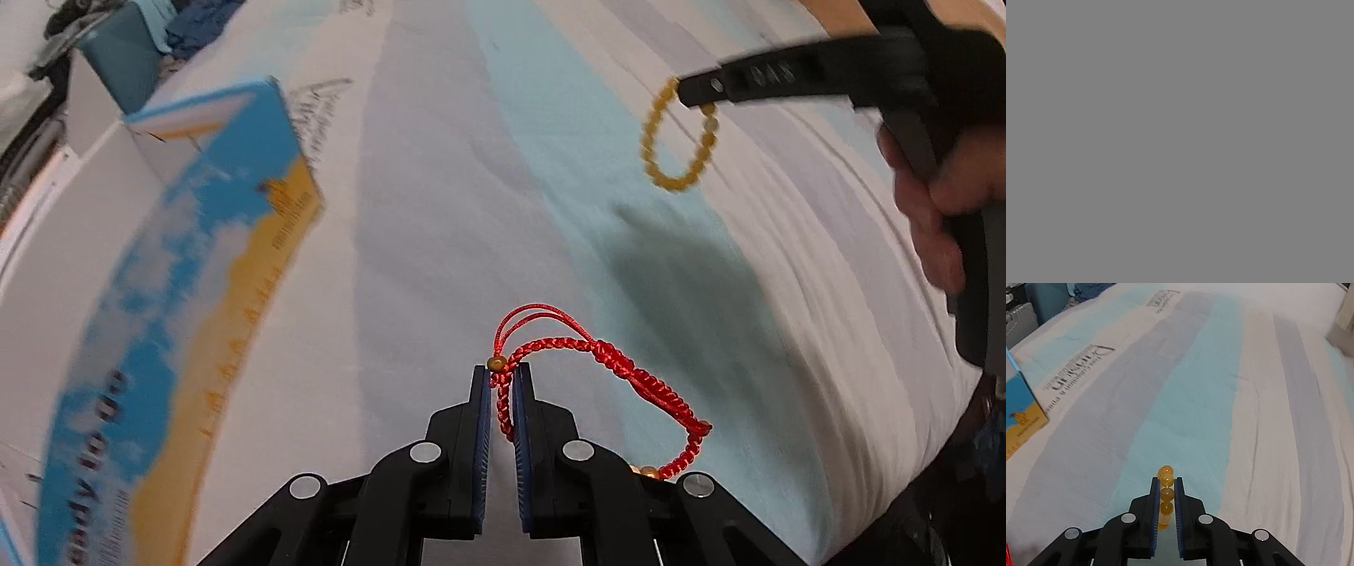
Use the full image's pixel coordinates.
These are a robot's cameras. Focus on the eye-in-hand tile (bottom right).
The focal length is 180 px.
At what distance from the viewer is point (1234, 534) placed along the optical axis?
0.227 feet

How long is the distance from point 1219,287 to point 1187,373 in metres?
0.752

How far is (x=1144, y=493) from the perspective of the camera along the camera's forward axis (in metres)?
0.226

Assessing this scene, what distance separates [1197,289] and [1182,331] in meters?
0.510

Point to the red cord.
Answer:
(1006, 555)

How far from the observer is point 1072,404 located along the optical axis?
303mm

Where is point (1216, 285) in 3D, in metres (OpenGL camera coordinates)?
(0.210, 0.748, -0.754)

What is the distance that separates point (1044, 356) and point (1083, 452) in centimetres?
39.5

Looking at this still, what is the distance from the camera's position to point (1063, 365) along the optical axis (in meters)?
0.381

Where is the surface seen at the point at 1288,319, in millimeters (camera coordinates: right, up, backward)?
(596, 578, -737)

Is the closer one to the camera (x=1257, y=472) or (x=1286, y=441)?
(x=1257, y=472)

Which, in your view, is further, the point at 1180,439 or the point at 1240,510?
the point at 1180,439

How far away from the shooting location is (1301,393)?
1.404ft

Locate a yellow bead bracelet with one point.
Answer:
(1166,479)

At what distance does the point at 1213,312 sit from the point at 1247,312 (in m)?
0.194

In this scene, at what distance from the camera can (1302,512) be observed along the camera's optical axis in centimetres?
22.3

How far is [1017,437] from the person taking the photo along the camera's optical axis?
217mm

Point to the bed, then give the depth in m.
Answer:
(1267, 423), 0.335 m

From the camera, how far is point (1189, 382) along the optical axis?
37.6 centimetres

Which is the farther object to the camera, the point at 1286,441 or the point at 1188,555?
the point at 1286,441
